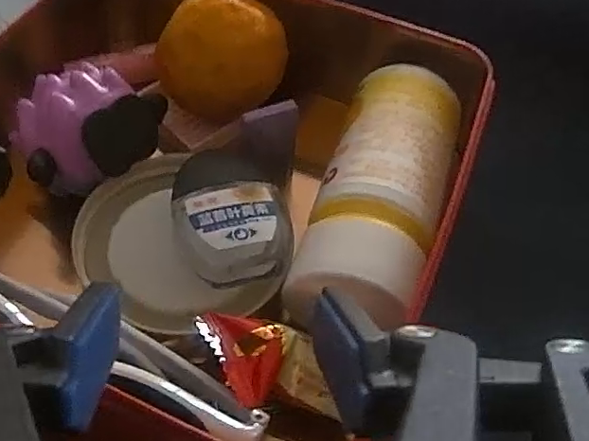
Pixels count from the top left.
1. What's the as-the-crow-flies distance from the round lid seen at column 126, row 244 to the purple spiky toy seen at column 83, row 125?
Around 4.6 centimetres, point to point.
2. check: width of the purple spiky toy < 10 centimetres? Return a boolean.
true
